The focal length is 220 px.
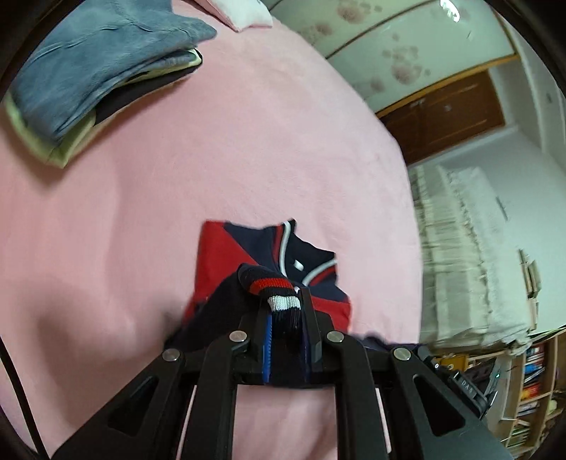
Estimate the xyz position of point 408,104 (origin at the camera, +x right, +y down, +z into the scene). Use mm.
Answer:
(1363, -1466, 1727)

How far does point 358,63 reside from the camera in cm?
125.9

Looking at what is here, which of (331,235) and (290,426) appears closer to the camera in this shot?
(290,426)

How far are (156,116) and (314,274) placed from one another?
302mm

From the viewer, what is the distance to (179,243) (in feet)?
0.638

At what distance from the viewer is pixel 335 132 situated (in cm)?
53.3

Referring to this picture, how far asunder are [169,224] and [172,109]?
161 millimetres

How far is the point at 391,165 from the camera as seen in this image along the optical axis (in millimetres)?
855

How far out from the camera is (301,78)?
1.742 ft

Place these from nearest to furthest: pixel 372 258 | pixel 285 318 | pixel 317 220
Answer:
pixel 285 318 < pixel 317 220 < pixel 372 258

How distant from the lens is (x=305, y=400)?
0.232 meters

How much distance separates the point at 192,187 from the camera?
221 mm

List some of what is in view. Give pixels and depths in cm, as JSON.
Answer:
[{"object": "white covered shelf", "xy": [467, 255], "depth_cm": 96.8}, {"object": "pink bed", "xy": [248, 142], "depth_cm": 29.7}]

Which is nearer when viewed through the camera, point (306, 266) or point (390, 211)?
point (306, 266)

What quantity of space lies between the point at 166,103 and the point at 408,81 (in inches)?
76.30

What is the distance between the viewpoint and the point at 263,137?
12.72 inches

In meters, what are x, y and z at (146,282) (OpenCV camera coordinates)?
(-0.119, 0.037, 0.163)

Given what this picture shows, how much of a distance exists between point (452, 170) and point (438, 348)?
142.3 centimetres
